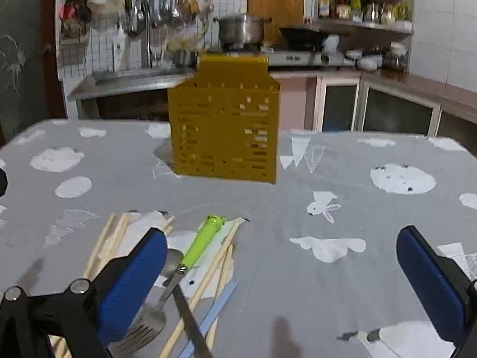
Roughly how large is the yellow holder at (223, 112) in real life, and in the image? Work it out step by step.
Physical span: about 18.4 cm
Edges: (220, 177), (226, 55)
Apparent span = sqrt((226 - 220)^2 + (177 - 55)^2) = 122 px
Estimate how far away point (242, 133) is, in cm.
36.7
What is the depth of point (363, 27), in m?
1.945
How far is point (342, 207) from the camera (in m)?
0.338
